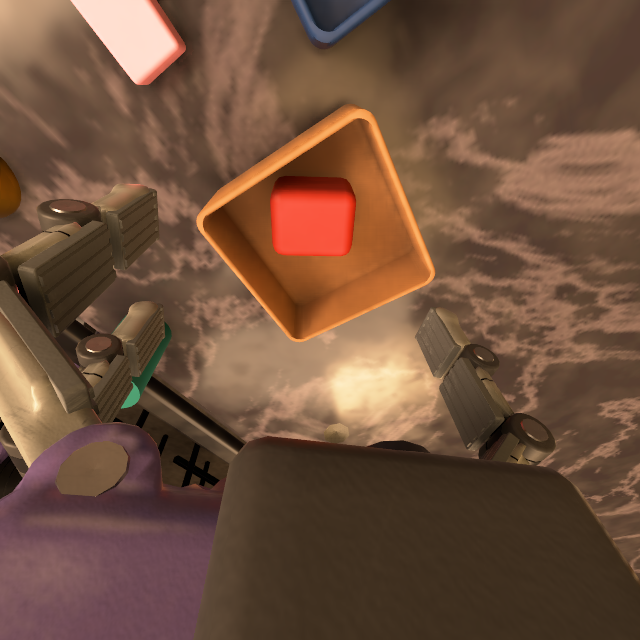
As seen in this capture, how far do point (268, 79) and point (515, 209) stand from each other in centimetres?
20.4

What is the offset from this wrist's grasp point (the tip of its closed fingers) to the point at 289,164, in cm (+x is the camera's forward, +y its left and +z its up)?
(7.0, 1.2, 9.9)

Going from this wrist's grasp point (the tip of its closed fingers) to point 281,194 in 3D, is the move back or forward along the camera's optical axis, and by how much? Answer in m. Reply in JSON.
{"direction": "forward", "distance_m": 0.041}

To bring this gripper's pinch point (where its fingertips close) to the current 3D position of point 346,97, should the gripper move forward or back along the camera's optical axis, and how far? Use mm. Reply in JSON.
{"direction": "forward", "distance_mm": 51}

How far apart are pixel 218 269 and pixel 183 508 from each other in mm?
255

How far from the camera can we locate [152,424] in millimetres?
1863

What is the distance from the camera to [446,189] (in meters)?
0.241

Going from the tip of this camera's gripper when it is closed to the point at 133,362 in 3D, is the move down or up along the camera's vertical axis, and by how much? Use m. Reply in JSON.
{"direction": "down", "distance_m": 0.028}

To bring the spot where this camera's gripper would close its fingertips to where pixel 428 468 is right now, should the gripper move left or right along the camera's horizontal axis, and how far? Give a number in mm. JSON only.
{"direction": "right", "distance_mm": 18}

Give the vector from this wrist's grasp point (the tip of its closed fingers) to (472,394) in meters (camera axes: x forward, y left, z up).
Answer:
(-0.035, -0.066, -0.038)

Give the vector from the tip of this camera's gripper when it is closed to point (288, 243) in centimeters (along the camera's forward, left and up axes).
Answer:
(5.8, 1.2, 4.1)

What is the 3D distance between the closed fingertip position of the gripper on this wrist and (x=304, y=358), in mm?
194

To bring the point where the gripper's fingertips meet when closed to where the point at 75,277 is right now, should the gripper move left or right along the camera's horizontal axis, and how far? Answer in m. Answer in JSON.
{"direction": "left", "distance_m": 0.054}

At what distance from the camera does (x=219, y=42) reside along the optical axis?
0.187 metres

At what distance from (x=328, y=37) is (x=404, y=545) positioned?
0.201 meters

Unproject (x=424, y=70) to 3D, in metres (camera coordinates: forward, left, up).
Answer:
(0.198, -0.065, 0.155)

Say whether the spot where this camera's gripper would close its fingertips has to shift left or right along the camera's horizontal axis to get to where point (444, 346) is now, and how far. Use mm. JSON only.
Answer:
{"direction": "right", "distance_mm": 65}

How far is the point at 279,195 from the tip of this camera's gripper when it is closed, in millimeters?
79

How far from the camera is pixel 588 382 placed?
14.92 inches

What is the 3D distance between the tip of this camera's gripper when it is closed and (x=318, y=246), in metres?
0.072
